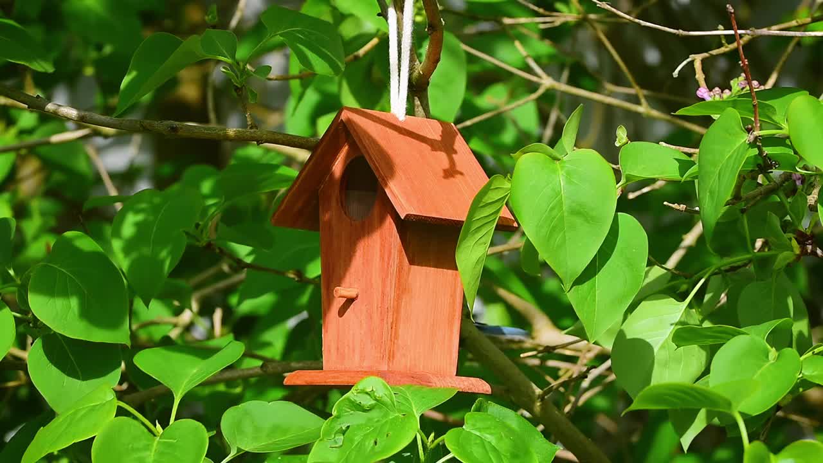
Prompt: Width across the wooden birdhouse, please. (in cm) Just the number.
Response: 14.2

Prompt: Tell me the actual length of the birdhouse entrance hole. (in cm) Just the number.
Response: 4.1

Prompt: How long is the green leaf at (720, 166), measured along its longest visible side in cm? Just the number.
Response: 6.9

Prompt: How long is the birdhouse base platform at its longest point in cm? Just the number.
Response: 11.7

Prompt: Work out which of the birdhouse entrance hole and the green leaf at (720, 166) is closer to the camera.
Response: green leaf

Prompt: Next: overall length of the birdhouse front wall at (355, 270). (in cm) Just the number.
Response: 13.5

